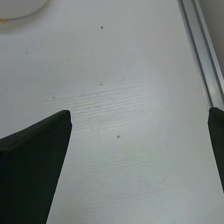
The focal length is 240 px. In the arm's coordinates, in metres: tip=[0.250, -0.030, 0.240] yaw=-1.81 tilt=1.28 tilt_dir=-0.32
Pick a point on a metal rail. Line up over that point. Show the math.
Metal rail: at (194, 33)
Where the gripper would land: (106, 152)
Gap right in the image ≈ 0.163 m
Gap up in the image ≈ 0.238 m
Image right, in the arm's axes = (cos(yaw), sin(yaw)) = (cos(-1.81), sin(-1.81)) = (-0.237, -0.972)
Image up, in the arm's axes = (-sin(yaw), cos(yaw)) = (0.972, -0.237)
Move = gap right × image right + gap up × image up = 0.163 × (-0.237, -0.972) + 0.238 × (0.972, -0.237) = (0.193, -0.215) m
Goal = tip + move = (0.250, -0.030) + (0.193, -0.215) = (0.443, -0.245) m
Distance to move = √(0.193² + (-0.215)²) = 0.289 m
Already lined up (within 0.02 m)? 0.289 ≥ 0.02, so no
